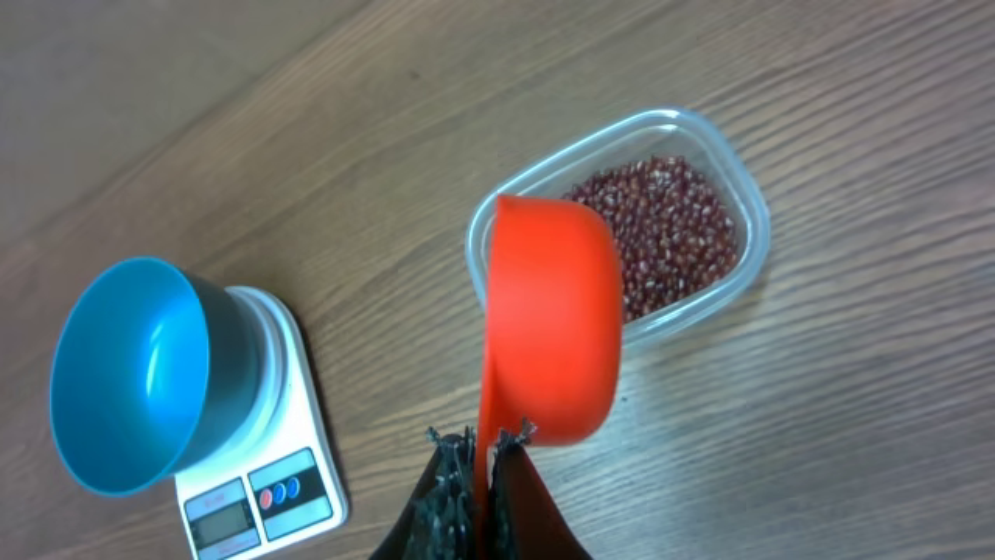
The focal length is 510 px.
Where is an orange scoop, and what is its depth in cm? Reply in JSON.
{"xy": [530, 367], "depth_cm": 9.7}
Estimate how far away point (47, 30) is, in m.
0.417
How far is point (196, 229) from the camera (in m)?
0.507
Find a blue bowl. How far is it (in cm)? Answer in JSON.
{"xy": [157, 352], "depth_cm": 42.8}
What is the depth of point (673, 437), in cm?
31.3
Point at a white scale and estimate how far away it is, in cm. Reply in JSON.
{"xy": [260, 497], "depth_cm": 39.6}
